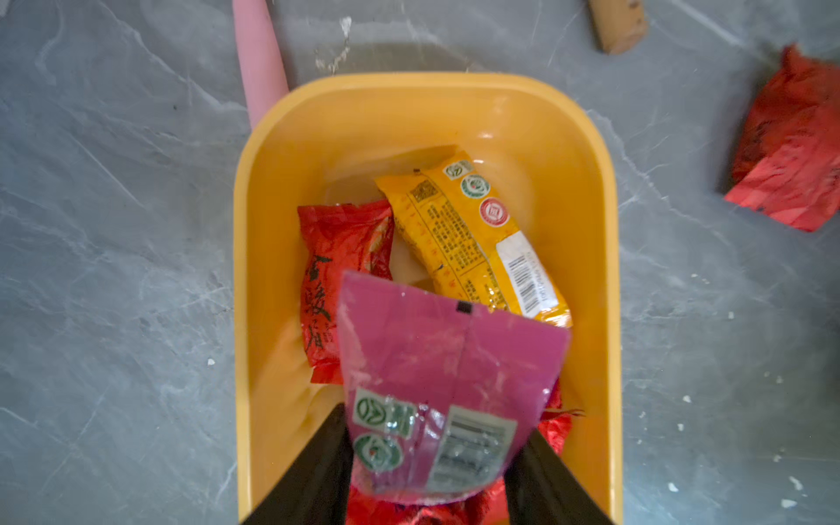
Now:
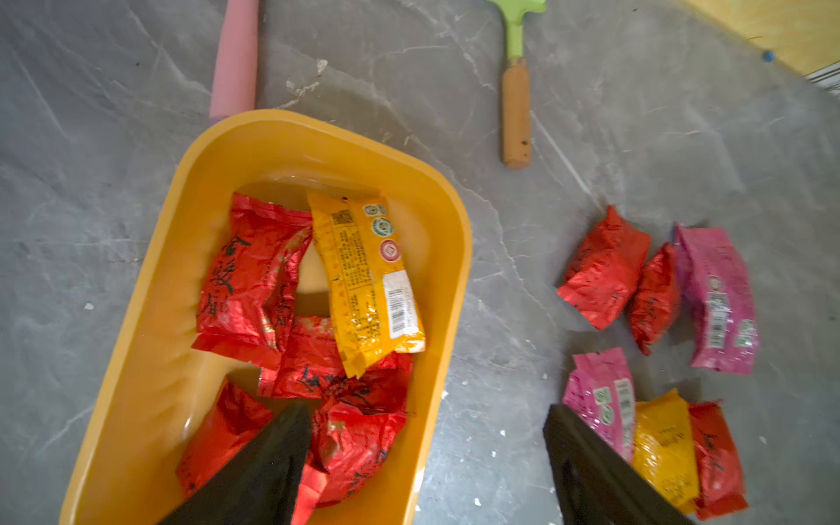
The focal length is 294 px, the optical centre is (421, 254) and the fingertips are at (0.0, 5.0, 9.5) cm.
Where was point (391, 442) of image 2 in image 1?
[561, 451]
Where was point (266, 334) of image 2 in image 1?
[380, 353]
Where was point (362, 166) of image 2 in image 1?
[429, 119]
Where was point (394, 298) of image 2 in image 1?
[518, 270]
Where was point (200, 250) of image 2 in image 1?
[285, 279]
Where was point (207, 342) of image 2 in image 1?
[323, 375]
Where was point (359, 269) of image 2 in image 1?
[463, 247]
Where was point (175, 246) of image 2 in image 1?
[259, 279]
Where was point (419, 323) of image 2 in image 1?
[556, 292]
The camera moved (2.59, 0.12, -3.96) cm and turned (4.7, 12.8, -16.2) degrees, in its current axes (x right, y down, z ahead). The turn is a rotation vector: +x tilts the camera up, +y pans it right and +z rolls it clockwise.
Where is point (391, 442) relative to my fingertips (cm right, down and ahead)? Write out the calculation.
In image 1: (561, 451)
Lens distortion: small
With the camera's turn undone = (561, 451) rotated by (-4.7, -12.8, 16.2) degrees = (432, 498)
Shift in y = 498 - 442 = 56 px
Pixels from centre = 498 - 254 = 244 px
Depth = (focal length * move down - pixels from centre * move ahead) / shift = (294 * 0.12 - 244 * (-3.96)) / 56 = (35.28 - (-966.24)) / 56 = 1001.52 / 56 = 17.9 cm
Right of the camera ~ -1.8 cm
Down from the camera ~ 10.7 cm
Offset = (right, down, depth) - fingertips = (-1.8, 10.7, 17.9) - (0.0, 5.0, 9.5) = (-1.8, 5.7, 8.4) cm
Between the fingers? no
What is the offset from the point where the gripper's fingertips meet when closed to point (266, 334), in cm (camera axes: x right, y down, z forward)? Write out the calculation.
In image 1: (380, 353)
Lens distortion: small
With the camera's turn undone = (380, 353) rotated by (-4.7, -12.8, 16.2) degrees = (275, 362)
Shift in y = 362 - 334 = 28 px
Pixels from centre = 362 - 254 = 108 px
Depth = (focal length * move down - pixels from centre * move ahead) / shift = (294 * 0.12 - 108 * (-3.96)) / 28 = (35.28 - (-427.68)) / 28 = 462.96 / 28 = 16.5 cm
Right of the camera ~ -8.7 cm
Down from the camera ~ 4.2 cm
Offset = (right, down, depth) - fingertips = (-8.7, 4.2, 16.5) - (0.0, 5.0, 9.5) = (-8.7, -0.8, 7.0) cm
Between the fingers? no
